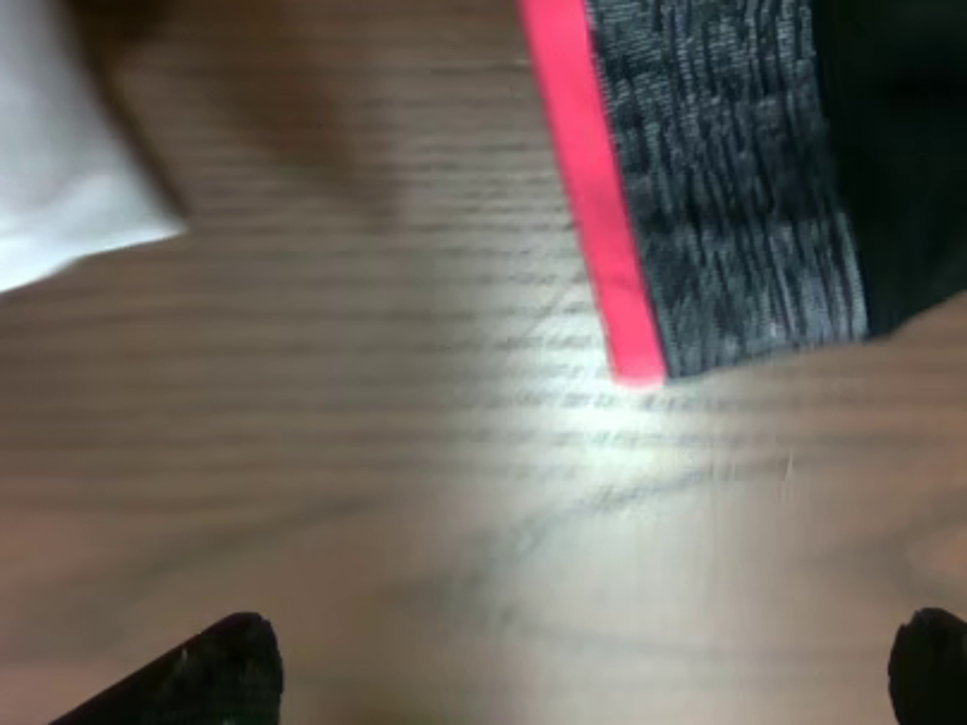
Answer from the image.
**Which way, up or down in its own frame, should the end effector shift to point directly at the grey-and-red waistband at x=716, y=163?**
Up.

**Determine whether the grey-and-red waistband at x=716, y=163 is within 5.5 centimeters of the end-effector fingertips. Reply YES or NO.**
NO.

